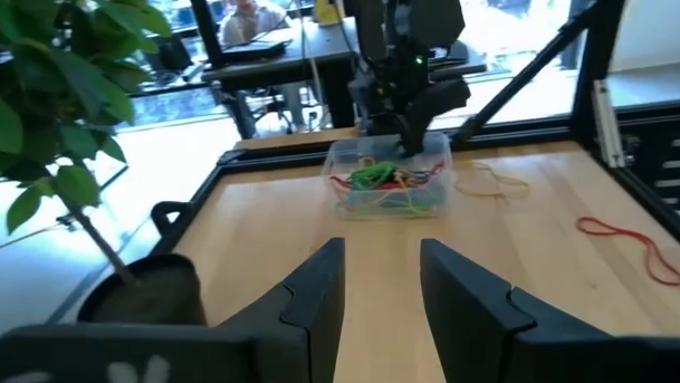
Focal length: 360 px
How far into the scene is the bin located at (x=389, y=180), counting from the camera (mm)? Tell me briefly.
Estimated at 603 millimetres.
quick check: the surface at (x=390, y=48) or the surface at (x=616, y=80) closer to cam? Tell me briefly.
That's the surface at (x=390, y=48).
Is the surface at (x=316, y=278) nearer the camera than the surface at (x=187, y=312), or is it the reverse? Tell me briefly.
The surface at (x=316, y=278), by the look of it.
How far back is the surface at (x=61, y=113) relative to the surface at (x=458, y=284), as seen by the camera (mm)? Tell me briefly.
The surface at (x=61, y=113) is 136 millimetres farther back.
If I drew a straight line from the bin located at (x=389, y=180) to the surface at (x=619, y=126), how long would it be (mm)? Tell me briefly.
Somewhere around 443 millimetres.
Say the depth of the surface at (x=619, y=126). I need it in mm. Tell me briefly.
About 655 millimetres from the camera.
